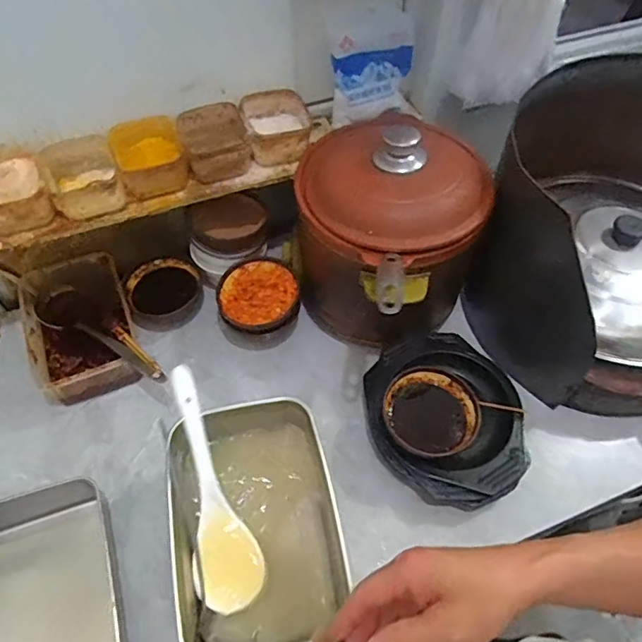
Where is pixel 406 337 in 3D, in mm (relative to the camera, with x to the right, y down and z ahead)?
(117, 23, 715)

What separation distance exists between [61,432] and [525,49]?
2.497 ft

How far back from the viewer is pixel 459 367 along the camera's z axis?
0.694m

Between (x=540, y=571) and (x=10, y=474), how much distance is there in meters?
0.618

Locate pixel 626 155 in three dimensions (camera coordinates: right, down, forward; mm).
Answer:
(458, -249, 781)

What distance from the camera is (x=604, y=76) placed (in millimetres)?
694

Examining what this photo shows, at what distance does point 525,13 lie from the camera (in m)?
0.594

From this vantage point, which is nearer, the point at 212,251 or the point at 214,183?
the point at 214,183

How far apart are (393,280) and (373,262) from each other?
7.1 centimetres

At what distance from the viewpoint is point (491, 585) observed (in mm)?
374

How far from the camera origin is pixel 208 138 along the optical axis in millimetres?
686

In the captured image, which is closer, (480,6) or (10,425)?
(480,6)

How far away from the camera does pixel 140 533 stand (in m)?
0.625

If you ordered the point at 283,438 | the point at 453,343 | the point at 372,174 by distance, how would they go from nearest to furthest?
the point at 372,174 < the point at 283,438 < the point at 453,343

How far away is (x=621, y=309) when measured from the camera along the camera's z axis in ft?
2.142

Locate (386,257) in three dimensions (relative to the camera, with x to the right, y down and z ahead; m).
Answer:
(0.069, -0.067, 0.547)

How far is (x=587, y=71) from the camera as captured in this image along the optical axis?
27.15 inches

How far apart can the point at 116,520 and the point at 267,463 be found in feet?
0.644

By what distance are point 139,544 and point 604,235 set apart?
71.3 centimetres

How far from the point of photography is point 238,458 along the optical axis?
0.635 m

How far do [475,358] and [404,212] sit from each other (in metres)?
0.246

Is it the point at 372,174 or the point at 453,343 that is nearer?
the point at 372,174

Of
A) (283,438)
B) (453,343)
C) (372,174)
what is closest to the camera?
(372,174)
